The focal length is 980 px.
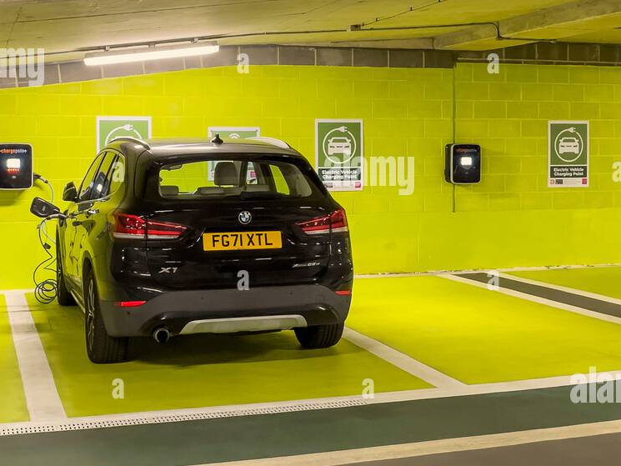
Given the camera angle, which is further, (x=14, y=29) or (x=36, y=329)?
(x=36, y=329)

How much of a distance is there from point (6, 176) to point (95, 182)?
8.84ft

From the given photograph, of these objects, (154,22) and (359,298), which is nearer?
(154,22)

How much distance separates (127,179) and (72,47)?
254 centimetres

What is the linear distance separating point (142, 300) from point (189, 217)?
568 millimetres

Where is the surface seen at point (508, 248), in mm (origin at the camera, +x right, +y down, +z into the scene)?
(2393, 183, 11704)

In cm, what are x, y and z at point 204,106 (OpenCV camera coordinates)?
(-115, -138, 1067)

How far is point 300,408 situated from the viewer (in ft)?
17.6

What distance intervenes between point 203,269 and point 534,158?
6.86m

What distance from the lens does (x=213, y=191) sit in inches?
256

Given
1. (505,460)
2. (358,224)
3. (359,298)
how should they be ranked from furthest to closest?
(358,224), (359,298), (505,460)

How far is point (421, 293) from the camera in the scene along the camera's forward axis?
31.9 feet

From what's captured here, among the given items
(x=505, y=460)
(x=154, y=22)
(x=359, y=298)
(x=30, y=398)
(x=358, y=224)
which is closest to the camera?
(x=505, y=460)

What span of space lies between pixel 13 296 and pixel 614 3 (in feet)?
20.8

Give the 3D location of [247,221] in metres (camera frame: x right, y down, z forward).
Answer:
(-0.38, -0.07, 5.97)

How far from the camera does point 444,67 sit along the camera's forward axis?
11409 mm

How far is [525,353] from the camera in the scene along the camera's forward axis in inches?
268

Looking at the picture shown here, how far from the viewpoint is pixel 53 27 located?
6405 millimetres

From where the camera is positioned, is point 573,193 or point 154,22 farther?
point 573,193

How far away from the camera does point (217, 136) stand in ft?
21.5

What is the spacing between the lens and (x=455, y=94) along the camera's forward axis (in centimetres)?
1146

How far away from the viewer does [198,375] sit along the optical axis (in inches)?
246

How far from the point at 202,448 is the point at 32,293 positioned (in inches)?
230
